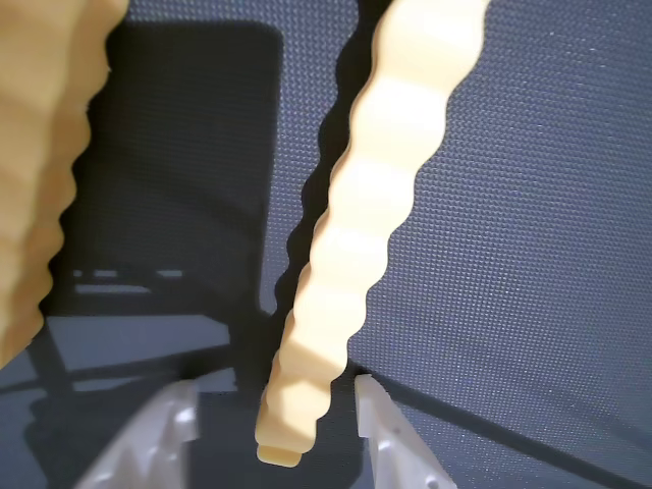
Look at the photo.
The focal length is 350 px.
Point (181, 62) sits 3.5 in from the camera.
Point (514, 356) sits 4.5 in from the camera.
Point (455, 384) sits 4.7 in from the camera.
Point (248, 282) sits 4.3 in from the camera.
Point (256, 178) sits 3.8 in from the camera.
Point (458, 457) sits 5.2 in from the camera.
